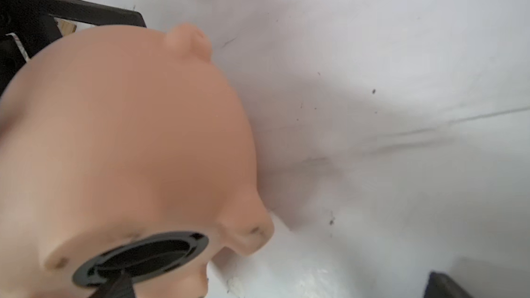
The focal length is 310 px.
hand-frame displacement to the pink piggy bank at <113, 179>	1.8 inches left, then 1.4 inches up, then 0.3 inches forward
